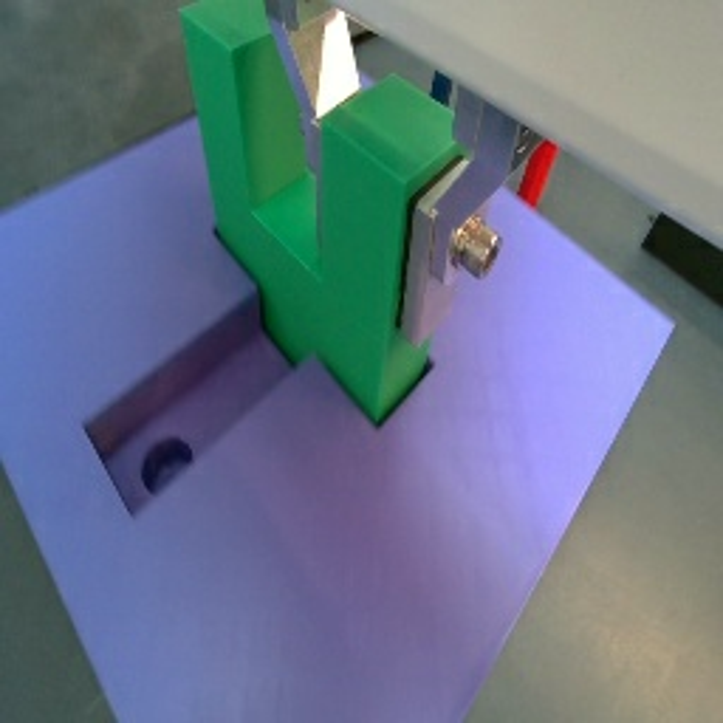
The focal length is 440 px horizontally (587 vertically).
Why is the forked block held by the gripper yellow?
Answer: It isn't yellow; it's green.
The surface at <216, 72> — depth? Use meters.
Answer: The scene depth at the surface at <216, 72> is 0.146 metres.
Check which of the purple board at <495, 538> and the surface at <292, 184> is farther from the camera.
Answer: Between the surface at <292, 184> and the purple board at <495, 538>, the one that lies farther from the camera is the surface at <292, 184>.
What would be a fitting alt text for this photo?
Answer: A robot gripper holds a green forked block in a slot of a purple board.
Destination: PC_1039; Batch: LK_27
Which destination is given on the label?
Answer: The destination given is PC_1039.
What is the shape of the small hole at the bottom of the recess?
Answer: Round
